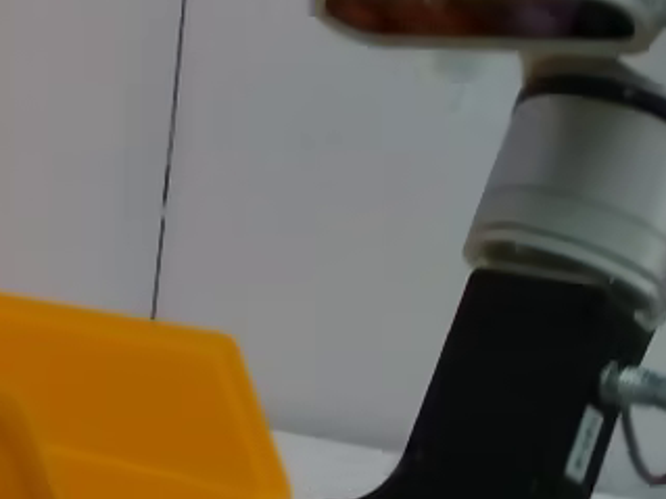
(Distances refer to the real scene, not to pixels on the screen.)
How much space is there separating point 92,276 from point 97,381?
13.31 inches

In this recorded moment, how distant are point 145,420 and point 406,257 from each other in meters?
0.350

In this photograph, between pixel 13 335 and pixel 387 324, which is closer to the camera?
pixel 13 335

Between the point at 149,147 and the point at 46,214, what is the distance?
0.101 m

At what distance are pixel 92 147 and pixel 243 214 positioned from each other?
11.0cm

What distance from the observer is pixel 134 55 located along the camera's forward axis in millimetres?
874

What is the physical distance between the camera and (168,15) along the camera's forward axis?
2.942 feet

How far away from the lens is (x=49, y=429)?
553 mm

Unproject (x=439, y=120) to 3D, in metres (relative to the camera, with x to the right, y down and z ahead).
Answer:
(0.071, -0.086, 0.843)

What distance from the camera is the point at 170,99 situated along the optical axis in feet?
2.976

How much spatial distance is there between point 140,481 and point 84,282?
35.1 centimetres

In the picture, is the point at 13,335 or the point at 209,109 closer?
the point at 13,335

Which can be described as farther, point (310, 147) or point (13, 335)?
point (310, 147)

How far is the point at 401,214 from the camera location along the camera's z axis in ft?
2.804

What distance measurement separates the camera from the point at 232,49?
885 millimetres

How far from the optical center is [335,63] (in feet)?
2.832

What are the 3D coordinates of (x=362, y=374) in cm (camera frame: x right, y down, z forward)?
(2.0, 8.6, 86.9)

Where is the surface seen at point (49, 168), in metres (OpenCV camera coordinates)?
(-0.179, -0.052, 0.826)

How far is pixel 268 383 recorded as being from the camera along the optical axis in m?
0.891

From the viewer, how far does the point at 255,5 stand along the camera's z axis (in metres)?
0.878

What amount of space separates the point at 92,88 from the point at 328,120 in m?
0.155
